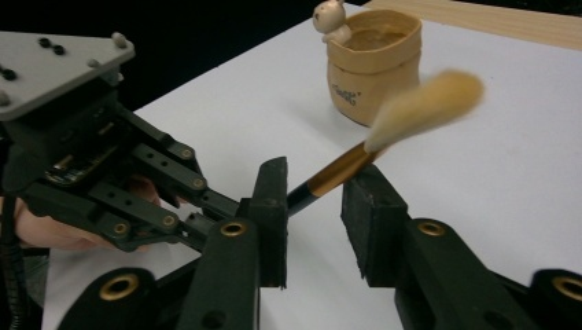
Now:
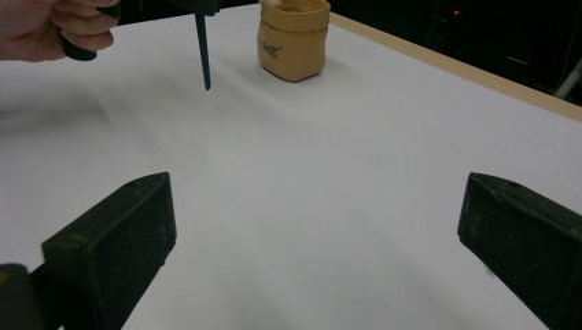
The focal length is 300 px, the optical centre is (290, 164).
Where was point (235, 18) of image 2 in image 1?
[299, 41]
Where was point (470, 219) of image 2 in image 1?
on the gripper
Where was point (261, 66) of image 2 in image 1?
[337, 110]
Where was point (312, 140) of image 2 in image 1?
hidden
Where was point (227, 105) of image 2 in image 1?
[303, 180]
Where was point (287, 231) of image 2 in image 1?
out of view
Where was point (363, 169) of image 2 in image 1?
hidden
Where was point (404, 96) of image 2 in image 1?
[556, 127]
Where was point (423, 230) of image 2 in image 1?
out of view
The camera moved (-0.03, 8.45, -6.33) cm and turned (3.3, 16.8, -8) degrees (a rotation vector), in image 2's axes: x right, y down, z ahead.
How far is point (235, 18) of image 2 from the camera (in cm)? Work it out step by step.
In image 1: (299, 41)
Lens distortion: small
Without the rotation = (299, 41) rotated by (-3.3, -16.8, 8) degrees = (227, 54)
Parallax in y = 54 − 18 = 36 px
Pixels from centre = 54 − 164 = -110 px
Depth = (focal length × move down − pixels from centre × move ahead) ÷ parallax = (300 × 8.45 − (-110) × (-6.33)) ÷ 36 = (2535 − 696.3) ÷ 36 = 1838.7 ÷ 36 = 51.1 cm
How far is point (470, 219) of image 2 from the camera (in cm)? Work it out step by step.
In image 1: it moves with the camera, so can't triangulate
Depth ≈ 9.0 cm
